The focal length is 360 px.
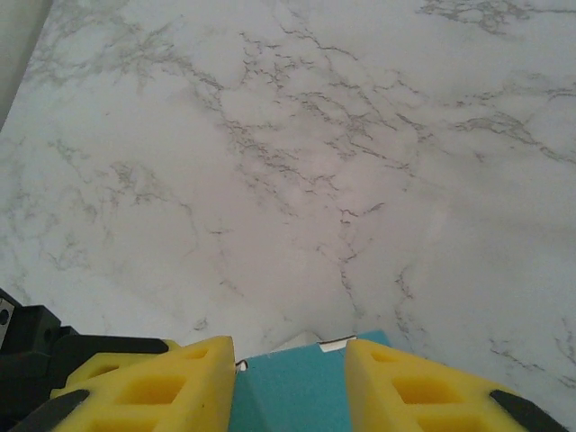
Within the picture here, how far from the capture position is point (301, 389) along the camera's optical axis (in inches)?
4.12

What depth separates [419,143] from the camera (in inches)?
8.60

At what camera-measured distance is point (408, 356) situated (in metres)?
0.078

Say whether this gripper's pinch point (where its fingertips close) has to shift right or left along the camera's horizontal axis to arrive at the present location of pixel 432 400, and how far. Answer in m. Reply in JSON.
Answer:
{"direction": "right", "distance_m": 0.029}

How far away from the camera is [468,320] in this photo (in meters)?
0.186

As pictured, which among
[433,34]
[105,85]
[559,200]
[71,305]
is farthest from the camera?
[105,85]

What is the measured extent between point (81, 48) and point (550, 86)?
1.656 ft

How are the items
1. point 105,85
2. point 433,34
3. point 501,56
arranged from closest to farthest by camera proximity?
point 501,56
point 433,34
point 105,85

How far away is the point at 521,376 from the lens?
17.0 cm

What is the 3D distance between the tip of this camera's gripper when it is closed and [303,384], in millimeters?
19

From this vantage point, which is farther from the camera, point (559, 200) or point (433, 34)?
point (433, 34)

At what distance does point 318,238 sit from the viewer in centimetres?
23.7

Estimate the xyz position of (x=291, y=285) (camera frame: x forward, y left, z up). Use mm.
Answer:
(238, -2, -45)

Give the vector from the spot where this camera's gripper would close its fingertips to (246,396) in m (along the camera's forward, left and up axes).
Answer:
(0.005, 0.012, -0.013)

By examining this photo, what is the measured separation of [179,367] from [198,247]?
218 mm

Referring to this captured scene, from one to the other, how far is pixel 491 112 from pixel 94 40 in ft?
1.513

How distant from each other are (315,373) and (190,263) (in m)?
0.196

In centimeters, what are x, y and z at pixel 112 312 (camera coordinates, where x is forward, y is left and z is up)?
(31.5, 15.7, -8.4)

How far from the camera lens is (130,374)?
7.0 cm

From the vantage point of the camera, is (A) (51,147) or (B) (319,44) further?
(A) (51,147)

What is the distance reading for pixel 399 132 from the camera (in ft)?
0.743

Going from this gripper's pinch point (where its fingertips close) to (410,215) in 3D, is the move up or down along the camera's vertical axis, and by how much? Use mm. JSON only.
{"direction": "up", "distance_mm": 38}

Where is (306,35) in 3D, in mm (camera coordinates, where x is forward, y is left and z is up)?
(280, -15, 146)

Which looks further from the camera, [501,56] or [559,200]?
[501,56]

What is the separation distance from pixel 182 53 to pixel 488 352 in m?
0.355

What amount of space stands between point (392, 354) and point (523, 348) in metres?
0.134

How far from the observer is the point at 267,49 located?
29.7 cm
